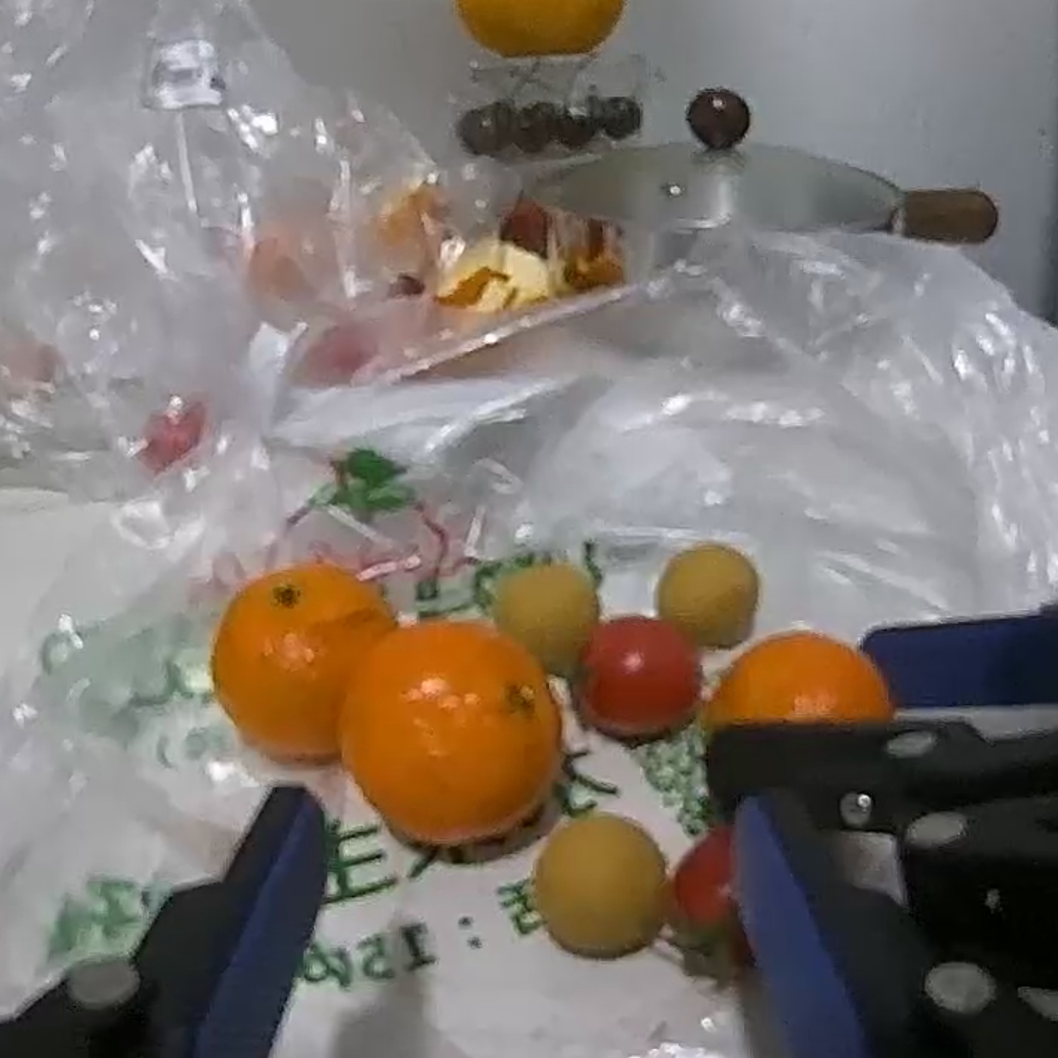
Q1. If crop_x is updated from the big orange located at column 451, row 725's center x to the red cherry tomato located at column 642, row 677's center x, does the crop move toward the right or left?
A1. right

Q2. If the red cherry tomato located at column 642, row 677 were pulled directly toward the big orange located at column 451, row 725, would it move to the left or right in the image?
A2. left

